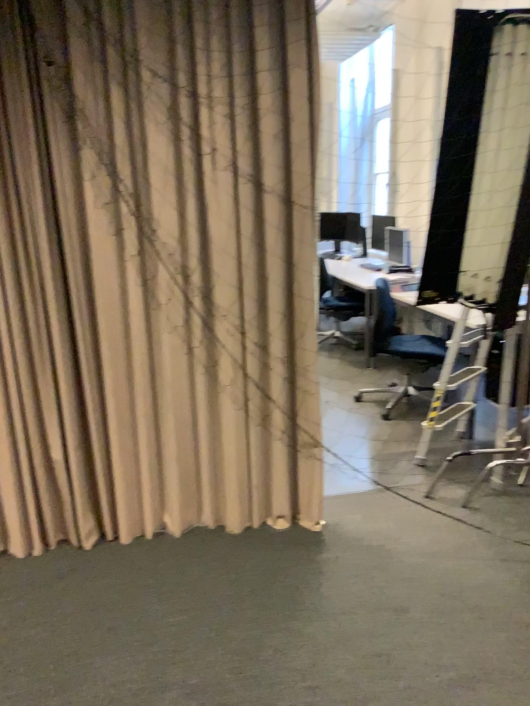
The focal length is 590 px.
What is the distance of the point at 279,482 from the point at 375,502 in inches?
22.1

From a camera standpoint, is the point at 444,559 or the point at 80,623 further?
the point at 444,559

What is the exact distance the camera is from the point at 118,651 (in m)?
2.04

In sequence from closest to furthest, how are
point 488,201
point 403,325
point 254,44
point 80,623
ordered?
point 80,623 < point 254,44 < point 488,201 < point 403,325

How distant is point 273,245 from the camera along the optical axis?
2521mm

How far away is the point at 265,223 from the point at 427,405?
214 centimetres

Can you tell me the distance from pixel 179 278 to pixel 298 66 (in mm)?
978

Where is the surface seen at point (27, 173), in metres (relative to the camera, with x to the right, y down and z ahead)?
(-0.91, -0.66, 2.27)

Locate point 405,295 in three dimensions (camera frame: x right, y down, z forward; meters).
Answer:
(1.09, -0.39, 4.52)

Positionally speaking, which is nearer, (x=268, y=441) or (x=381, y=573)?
(x=381, y=573)

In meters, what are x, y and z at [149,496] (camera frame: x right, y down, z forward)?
(-0.53, 0.70, 2.72)

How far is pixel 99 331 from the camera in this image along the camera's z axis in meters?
2.48

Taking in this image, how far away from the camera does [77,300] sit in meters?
2.45

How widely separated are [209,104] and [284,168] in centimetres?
39

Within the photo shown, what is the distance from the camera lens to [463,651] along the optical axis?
1985 mm

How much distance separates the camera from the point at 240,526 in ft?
9.04

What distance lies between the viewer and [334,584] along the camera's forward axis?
234 centimetres

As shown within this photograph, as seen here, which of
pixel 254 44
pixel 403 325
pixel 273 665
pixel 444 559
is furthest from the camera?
pixel 403 325

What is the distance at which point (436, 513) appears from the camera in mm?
2820

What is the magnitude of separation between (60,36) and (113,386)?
1382 millimetres

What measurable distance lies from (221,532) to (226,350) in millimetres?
870

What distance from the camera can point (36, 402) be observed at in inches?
99.3

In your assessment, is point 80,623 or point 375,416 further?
point 375,416
